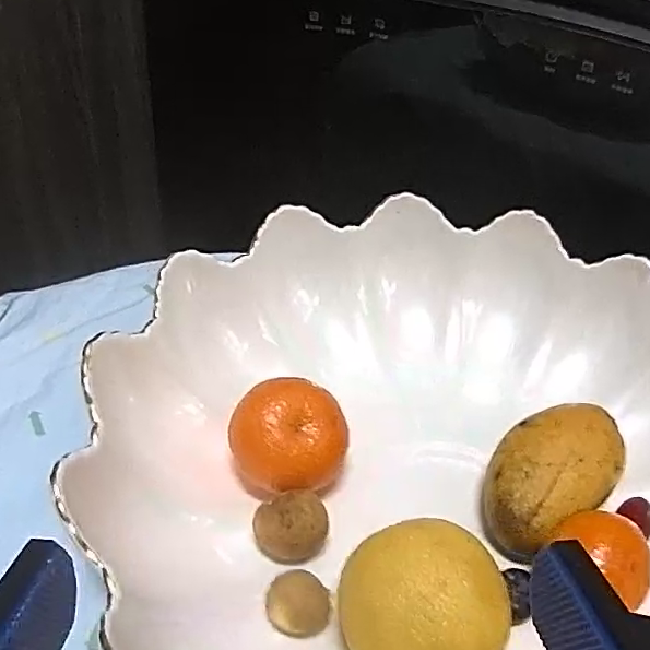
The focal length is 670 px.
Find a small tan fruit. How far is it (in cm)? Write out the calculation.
Pixel: (288, 524)
Edge pixels: (255, 535), (328, 521)
Size in pixels = sqrt((328 - 255)^2 + (535 - 521)^2) = 74 px
True size ≈ 2.7 cm
Distance = focal length * true size / size in pixels = 670 * 2.7 / 74 = 24.4 cm
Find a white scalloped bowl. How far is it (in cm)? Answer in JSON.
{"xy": [440, 332], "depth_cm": 32.7}
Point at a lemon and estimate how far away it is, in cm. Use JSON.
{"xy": [422, 604], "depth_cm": 18.4}
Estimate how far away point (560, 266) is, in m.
0.315
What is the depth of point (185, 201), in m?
0.670
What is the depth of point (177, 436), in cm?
26.4
